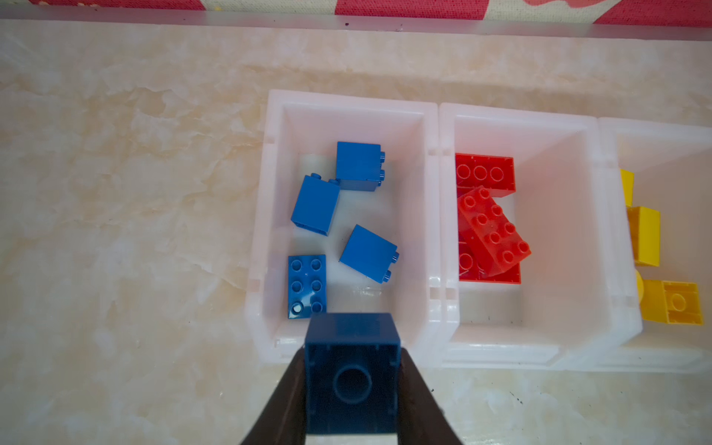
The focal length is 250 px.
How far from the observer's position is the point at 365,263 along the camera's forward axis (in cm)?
19.8

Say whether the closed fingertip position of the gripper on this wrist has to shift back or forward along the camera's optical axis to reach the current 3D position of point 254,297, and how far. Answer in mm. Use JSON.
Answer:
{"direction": "forward", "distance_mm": 54}

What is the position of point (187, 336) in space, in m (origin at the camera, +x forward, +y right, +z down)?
(0.212, -0.140, 0.094)

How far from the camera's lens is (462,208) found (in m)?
0.204

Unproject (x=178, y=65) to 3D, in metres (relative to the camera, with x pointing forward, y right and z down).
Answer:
(0.252, -0.175, -0.146)

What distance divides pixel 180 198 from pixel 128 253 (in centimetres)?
6.1

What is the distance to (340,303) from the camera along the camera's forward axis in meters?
0.223

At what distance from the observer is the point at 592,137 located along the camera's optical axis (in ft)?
0.598

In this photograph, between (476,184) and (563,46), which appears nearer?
(476,184)

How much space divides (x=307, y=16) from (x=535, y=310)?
375 mm

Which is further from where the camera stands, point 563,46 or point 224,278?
point 563,46

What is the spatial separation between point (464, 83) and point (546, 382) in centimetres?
28.4

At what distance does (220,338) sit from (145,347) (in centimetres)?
6.1

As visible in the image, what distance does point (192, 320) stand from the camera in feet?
0.702

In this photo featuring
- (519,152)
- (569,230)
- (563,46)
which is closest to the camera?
(569,230)

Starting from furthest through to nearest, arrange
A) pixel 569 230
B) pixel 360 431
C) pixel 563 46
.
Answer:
pixel 563 46, pixel 569 230, pixel 360 431

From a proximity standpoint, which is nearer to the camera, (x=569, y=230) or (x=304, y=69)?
(x=569, y=230)

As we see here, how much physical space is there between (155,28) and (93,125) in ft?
0.369

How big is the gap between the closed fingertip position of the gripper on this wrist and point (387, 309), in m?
0.135

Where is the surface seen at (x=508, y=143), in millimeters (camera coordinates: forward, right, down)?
(208, 132, -59)

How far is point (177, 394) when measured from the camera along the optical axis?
204 mm

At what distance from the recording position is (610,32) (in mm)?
310

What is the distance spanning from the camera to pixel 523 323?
229 mm

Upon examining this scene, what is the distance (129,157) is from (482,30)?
403 mm

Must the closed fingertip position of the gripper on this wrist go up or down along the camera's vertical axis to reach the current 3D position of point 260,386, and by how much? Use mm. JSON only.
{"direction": "down", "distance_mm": 82}

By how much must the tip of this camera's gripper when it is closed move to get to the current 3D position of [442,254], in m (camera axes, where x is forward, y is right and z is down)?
(0.066, 0.059, -0.029)

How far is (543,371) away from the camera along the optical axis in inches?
8.87
